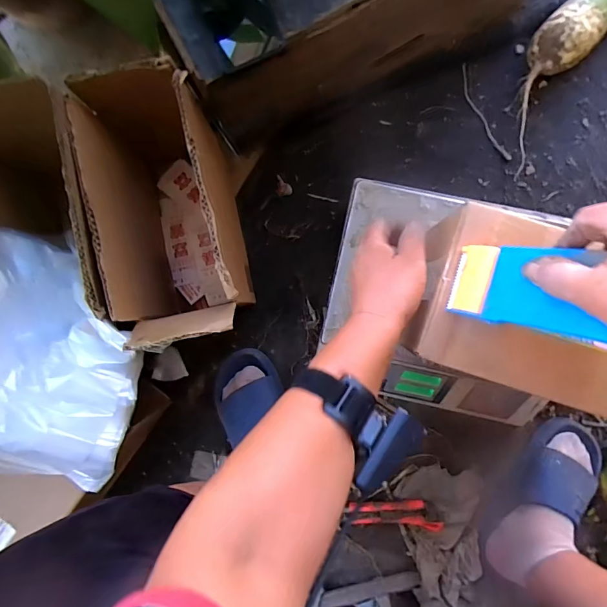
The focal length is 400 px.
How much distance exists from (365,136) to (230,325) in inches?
15.86

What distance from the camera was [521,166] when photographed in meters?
0.628

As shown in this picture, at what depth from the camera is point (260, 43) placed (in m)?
0.443

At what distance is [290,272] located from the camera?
653 mm

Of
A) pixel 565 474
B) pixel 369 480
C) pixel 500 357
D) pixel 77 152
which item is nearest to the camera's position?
pixel 369 480

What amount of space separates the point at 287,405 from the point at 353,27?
1.608 ft

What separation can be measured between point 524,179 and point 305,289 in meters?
0.389

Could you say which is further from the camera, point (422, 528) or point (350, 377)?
point (422, 528)

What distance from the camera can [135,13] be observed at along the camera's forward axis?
0.463m

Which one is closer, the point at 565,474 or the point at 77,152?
the point at 77,152

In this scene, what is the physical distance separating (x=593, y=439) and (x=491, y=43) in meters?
0.641

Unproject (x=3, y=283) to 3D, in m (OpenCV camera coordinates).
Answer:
(-0.366, -0.025, 0.485)

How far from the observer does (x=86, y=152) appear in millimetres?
448

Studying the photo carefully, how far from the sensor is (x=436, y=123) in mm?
644

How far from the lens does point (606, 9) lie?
56.2 cm

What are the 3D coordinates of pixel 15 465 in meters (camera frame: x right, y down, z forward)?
(-0.355, 0.200, 0.490)

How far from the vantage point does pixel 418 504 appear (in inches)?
24.45

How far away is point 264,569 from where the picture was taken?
0.803 ft

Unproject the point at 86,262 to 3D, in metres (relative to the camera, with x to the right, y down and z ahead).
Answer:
(-0.231, -0.044, 0.422)

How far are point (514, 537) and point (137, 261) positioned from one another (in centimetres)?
65.9

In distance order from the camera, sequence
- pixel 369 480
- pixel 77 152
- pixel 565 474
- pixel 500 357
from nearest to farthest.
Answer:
1. pixel 369 480
2. pixel 500 357
3. pixel 77 152
4. pixel 565 474

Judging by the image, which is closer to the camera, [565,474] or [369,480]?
[369,480]

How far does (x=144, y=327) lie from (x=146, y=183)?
26.6cm
